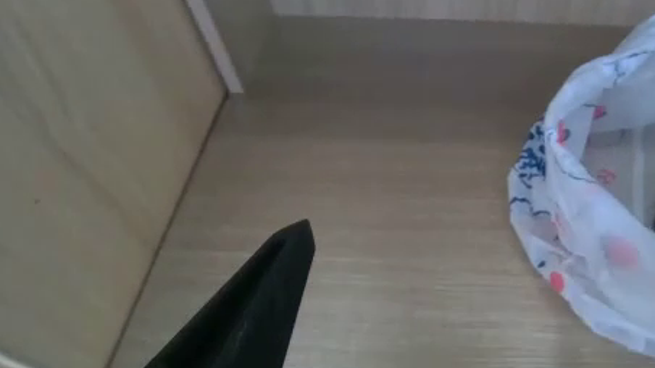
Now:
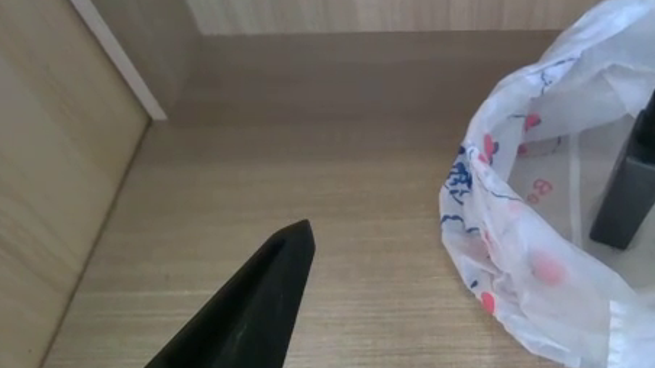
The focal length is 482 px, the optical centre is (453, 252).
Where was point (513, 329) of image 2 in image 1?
[580, 309]
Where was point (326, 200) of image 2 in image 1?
[396, 177]
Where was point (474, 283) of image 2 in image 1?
[542, 263]
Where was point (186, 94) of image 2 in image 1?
[261, 71]
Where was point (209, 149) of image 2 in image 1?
[283, 123]
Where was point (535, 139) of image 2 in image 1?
[600, 130]
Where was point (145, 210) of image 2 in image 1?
[224, 177]
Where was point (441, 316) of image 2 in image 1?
[506, 294]
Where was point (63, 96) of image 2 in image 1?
[161, 63]
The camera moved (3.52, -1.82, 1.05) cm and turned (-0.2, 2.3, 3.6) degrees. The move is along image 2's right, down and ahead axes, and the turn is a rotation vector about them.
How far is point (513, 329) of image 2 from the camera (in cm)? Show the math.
Same point in image 1: (580, 309)
Lens distortion: small
With the camera's turn undone = (580, 309) rotated by (0.2, -2.3, -3.6) degrees = (563, 299)
Parallax in x = 563 − 513 = 50 px
Pixels from centre = 563 − 453 = 110 px
Depth = (focal length × move right − pixels from centre × move ahead) / parallax = (482 × 3.52 − 110 × 1.05) / 50 = (1696.64 − 115.5) / 50 = 1581.14 / 50 = 31.6 cm
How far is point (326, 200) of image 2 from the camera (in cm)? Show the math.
Same point in image 1: (396, 177)
Lens distortion: small
With the camera's turn undone = (396, 177) rotated by (0.2, -2.3, -3.6) degrees = (372, 179)
Parallax in x = 372 − 326 = 46 px
Pixels from centre = 372 − 453 = -81 px
Depth = (focal length × move right − pixels from centre × move ahead) / parallax = (482 × 3.52 − (-81) × 1.05) / 46 = (1696.64 − (-85.05)) / 46 = 1781.69 / 46 = 38.7 cm
